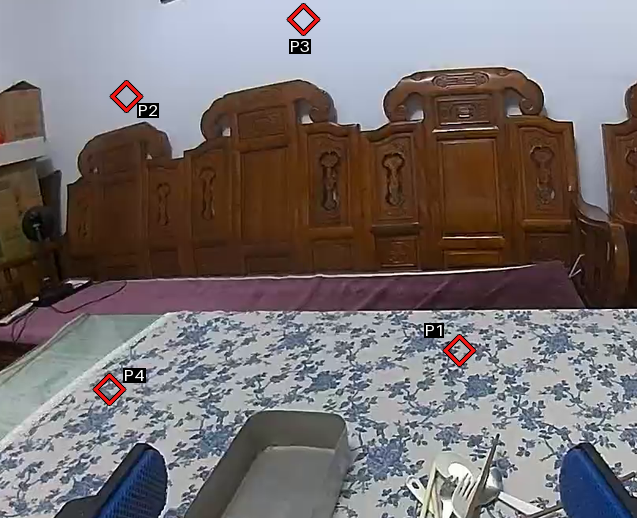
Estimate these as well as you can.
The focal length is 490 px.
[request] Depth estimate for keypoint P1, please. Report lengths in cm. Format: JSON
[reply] {"answer_cm": 75.4}
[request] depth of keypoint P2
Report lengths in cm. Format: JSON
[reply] {"answer_cm": 193.7}
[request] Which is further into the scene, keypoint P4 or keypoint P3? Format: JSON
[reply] {"answer": "keypoint P3"}
